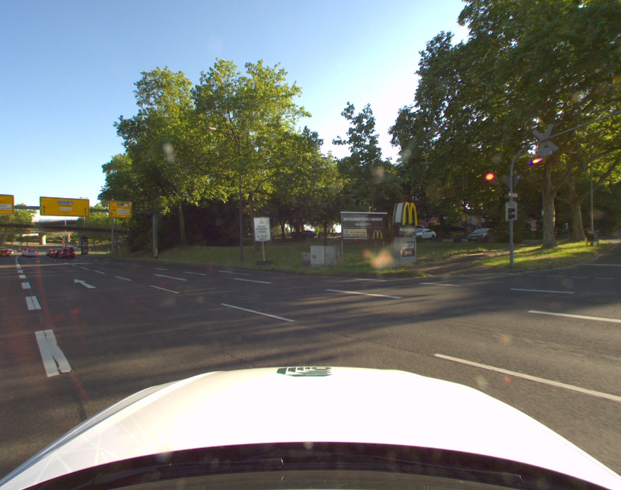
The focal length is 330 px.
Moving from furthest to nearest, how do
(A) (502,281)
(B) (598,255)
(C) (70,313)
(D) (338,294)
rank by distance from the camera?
(B) (598,255), (A) (502,281), (D) (338,294), (C) (70,313)

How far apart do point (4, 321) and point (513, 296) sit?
12133mm

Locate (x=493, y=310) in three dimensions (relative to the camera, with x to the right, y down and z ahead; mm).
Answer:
(3816, 1358, 7062)

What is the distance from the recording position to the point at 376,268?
1617 centimetres

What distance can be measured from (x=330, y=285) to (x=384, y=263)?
6.61 m

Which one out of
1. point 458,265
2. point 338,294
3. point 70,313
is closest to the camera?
point 70,313

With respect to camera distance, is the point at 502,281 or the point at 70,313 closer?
the point at 70,313

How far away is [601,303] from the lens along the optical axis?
7616 mm

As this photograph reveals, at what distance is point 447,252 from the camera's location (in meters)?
24.2

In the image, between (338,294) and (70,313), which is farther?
(338,294)

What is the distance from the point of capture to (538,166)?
21.9 metres

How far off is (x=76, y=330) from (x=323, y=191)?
23.2m

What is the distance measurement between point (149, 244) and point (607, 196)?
58.6m

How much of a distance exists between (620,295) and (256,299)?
9370mm

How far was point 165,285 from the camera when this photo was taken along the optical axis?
13.5 m

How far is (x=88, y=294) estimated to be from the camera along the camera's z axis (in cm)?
1114

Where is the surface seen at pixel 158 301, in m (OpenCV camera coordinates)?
(-4.44, 1.62, 9.52)

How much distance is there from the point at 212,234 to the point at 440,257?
34.6 metres

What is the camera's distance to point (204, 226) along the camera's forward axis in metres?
44.6

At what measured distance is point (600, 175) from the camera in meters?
28.4

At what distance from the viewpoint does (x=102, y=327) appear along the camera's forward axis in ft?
21.4

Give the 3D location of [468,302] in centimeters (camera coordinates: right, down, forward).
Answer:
(379, 136, 811)

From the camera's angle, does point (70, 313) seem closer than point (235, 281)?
Yes
